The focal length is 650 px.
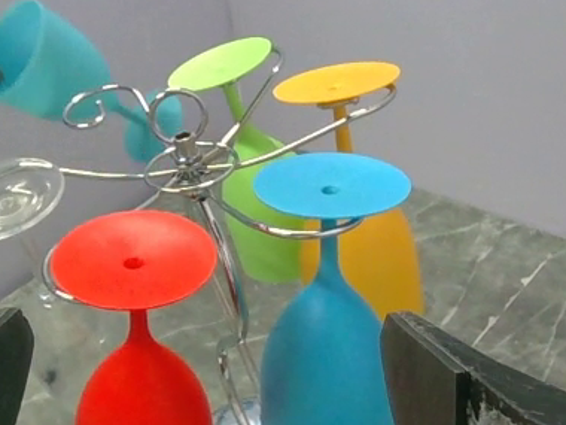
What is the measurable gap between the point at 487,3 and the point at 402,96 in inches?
6.47

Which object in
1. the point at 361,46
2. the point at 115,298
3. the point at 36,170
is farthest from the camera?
the point at 361,46

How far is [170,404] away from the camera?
326 millimetres

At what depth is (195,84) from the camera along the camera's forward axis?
0.433 meters

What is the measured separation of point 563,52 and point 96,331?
0.586 metres

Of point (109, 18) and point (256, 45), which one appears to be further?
point (109, 18)

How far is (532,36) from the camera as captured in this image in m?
0.700

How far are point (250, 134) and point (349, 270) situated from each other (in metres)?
0.106

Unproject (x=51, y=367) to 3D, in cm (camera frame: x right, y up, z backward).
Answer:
(-25.9, -17.3, -69.4)

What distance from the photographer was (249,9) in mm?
961

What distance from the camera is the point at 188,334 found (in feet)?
2.335

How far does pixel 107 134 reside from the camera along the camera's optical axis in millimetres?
884

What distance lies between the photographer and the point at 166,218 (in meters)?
0.313

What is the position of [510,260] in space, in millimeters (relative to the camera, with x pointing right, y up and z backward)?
(255, -55, -754)

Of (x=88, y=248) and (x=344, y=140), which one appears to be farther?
(x=344, y=140)

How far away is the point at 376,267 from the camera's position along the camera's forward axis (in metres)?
0.419

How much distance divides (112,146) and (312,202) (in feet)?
2.139
